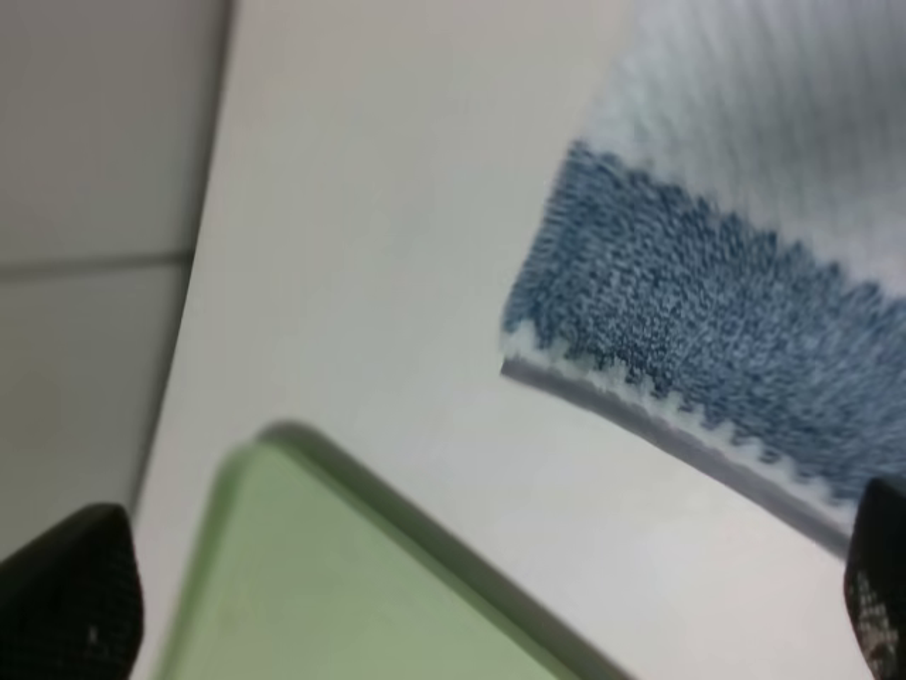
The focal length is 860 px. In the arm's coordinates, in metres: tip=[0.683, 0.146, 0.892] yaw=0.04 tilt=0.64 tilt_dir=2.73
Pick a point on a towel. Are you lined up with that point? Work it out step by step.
Towel: pixel (709, 291)
Where the gripper would land, going straight down: (718, 413)
Gap right in the image: about -0.003 m
Gap up in the image: about 0.030 m
Image right, in the arm's axes = (cos(yaw), sin(yaw)) = (cos(0.04), sin(0.04)) = (0.999, 0.040)
Image up, in the arm's axes = (-sin(yaw), cos(yaw)) = (-0.040, 0.999)
Move = gap right * image right + gap up * image up = -0.003 * (0.999, 0.040) + 0.030 * (-0.040, 0.999) = (-0.004, 0.030) m
Target = tip + move = (0.683, 0.146) + (-0.004, 0.030) = (0.679, 0.176) m
Distance to move = sqrt((-0.004)^2 + 0.030^2) = 0.030 m
Lined up (within 0.02 m)? 0.030 >= 0.02, so no
